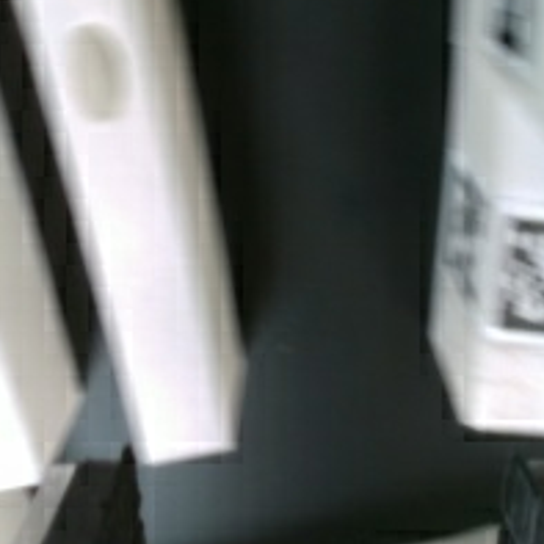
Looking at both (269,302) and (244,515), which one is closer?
(269,302)

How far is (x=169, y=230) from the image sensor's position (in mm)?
134

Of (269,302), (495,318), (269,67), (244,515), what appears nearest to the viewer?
(495,318)

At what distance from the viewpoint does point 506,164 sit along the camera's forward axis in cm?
11.6

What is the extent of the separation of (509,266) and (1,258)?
0.166 meters

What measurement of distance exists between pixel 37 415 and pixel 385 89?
0.142m

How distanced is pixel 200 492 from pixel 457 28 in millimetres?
148

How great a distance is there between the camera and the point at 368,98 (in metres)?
0.147

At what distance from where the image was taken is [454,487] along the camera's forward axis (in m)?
0.181

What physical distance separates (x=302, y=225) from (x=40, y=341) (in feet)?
0.338

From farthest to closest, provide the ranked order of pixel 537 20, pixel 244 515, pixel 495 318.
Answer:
pixel 244 515, pixel 495 318, pixel 537 20

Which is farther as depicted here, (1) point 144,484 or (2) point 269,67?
(1) point 144,484

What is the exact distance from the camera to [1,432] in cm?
16.0

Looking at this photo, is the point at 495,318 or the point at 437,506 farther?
the point at 437,506

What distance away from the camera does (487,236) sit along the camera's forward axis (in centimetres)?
12.4

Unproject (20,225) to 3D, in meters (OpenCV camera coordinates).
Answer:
(-0.093, -0.010, 0.167)

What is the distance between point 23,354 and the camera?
162 mm

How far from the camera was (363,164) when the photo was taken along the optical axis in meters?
0.153

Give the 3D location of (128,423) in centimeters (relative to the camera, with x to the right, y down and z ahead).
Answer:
(-6.2, 3.7, 19.3)

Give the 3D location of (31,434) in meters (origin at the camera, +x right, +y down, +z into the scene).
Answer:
(-0.086, 0.033, 0.162)

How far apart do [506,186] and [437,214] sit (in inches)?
1.44

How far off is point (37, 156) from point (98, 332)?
4.5 centimetres

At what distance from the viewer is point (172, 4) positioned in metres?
0.144
